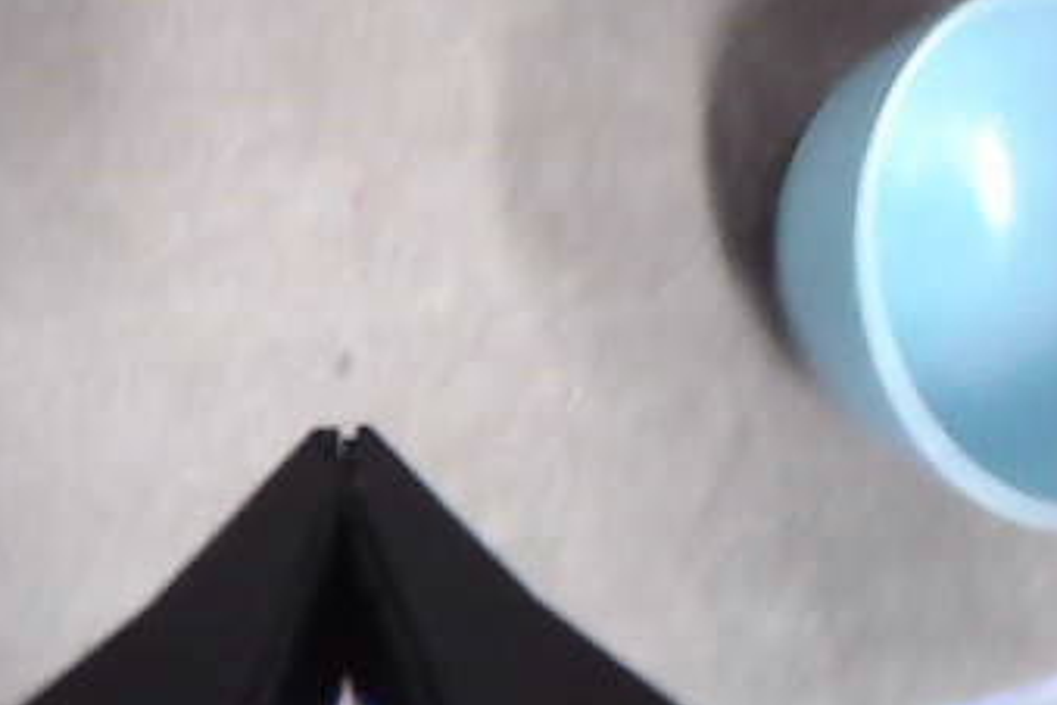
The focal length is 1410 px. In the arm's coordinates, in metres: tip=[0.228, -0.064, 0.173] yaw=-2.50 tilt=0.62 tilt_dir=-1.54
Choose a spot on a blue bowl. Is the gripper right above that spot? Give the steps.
Blue bowl: pixel (1021, 219)
Spot straight below the gripper: (26, 455)
Error right in the picture ≈ 0.253 m
Error up in the picture ≈ 0.055 m
Picture right, in the arm's axes = (cos(yaw), sin(yaw)) = (cos(-2.50), sin(-2.50)) = (-0.801, -0.598)
Picture up, in the arm's axes = (-sin(yaw), cos(yaw)) = (0.598, -0.801)
Move = error right * picture right + error up * picture up = 0.253 * (-0.801, -0.598) + 0.055 * (0.598, -0.801) = (-0.170, -0.195) m
New position = tip + move = (0.228, -0.064) + (-0.170, -0.195) = (0.058, -0.259) m
Length of the move = sqrt((-0.170)^2 + (-0.195)^2) = 0.259 m
Lined up (within 0.02 m)? 0.259 >= 0.02, so no
